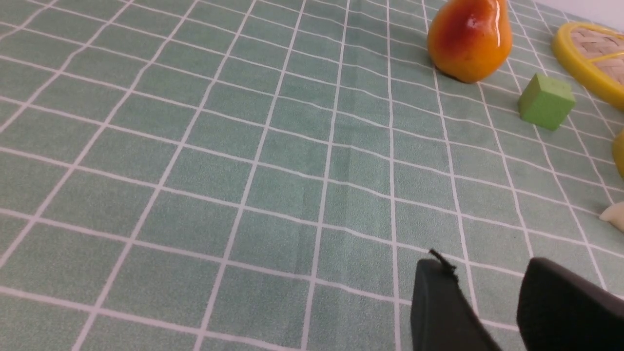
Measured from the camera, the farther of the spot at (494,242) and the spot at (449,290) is the spot at (494,242).
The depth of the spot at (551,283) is 10 cm.
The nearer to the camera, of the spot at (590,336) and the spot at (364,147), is the spot at (590,336).
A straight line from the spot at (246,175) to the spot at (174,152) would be 5 cm long.
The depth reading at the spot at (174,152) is 27 cm.
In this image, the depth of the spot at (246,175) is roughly 27 cm.
